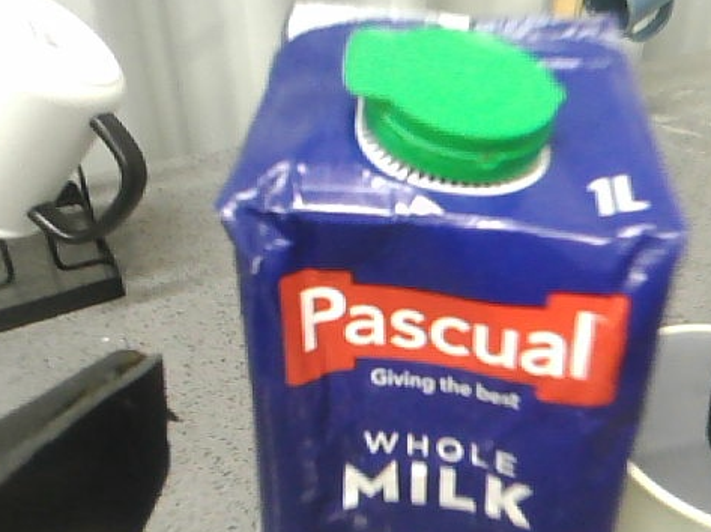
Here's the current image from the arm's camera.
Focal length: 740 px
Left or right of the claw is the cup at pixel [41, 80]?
Left.
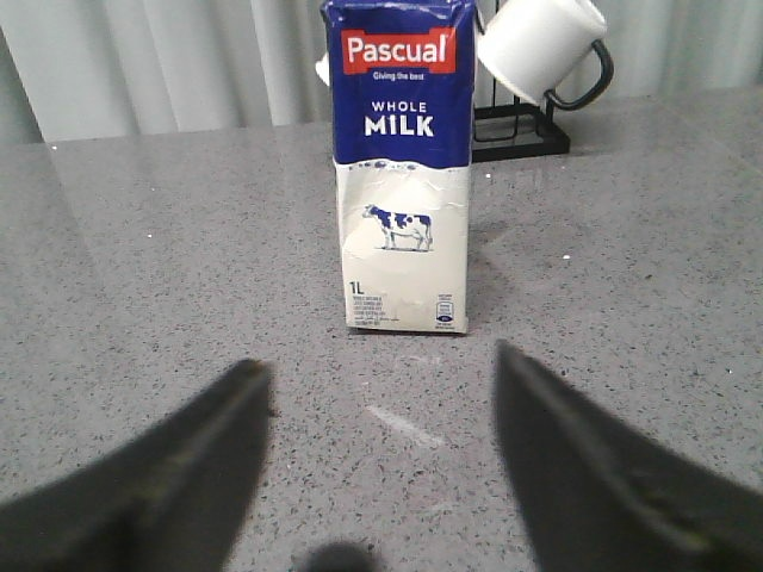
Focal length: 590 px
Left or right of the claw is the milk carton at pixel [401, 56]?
Right.
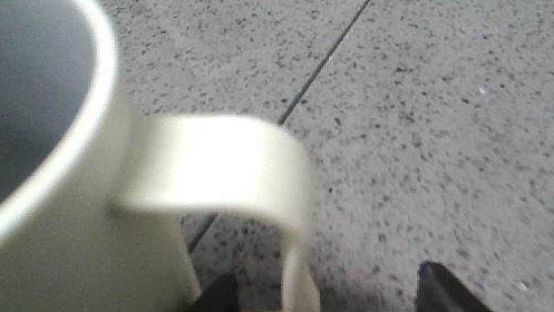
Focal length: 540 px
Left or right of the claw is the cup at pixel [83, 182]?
Left.
